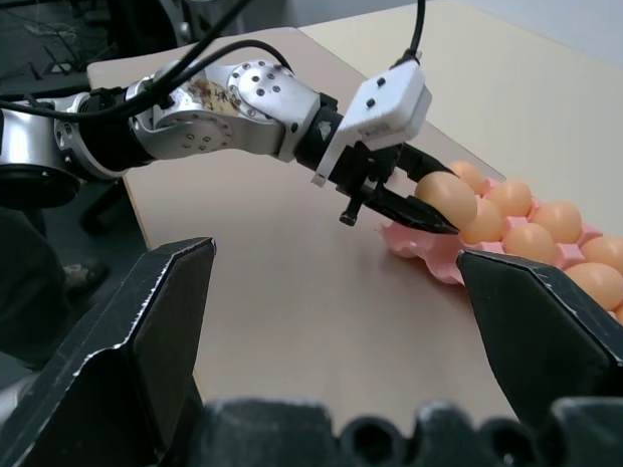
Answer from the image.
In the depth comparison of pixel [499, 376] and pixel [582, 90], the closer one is pixel [499, 376].
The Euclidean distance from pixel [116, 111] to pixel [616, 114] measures 617 millimeters.
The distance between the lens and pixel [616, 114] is 539 millimeters.
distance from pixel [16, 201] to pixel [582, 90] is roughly 716 millimeters
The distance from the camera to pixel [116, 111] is 268 millimeters.
